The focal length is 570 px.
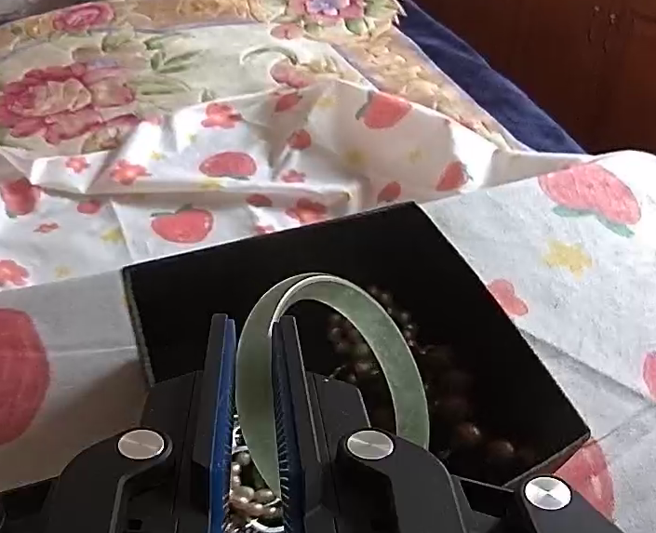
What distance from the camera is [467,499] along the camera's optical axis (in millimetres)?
82

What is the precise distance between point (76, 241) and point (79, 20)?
715mm

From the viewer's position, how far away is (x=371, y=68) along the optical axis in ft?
3.47

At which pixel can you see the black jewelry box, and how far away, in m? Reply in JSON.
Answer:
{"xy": [454, 299], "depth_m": 0.231}

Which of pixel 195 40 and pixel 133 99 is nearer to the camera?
pixel 133 99

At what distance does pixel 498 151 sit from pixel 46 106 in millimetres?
733

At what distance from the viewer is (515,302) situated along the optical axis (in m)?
0.29

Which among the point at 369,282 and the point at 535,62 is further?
the point at 535,62

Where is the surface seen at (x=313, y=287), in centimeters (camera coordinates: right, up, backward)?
(-0.4, -0.6, -14.9)

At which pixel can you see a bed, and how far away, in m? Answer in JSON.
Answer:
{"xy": [116, 80], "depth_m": 0.949}

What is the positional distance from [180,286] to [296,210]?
524 mm

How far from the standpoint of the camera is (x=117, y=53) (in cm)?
102.0

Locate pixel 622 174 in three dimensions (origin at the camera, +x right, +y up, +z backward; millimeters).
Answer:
(222, 61, -385)

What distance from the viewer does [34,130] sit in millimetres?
817

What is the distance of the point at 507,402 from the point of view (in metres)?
0.21

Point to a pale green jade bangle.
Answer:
(381,331)

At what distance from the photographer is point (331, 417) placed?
0.312 ft

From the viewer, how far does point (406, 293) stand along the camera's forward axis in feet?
0.84

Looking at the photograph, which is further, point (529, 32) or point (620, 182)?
point (529, 32)

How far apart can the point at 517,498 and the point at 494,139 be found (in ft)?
2.98
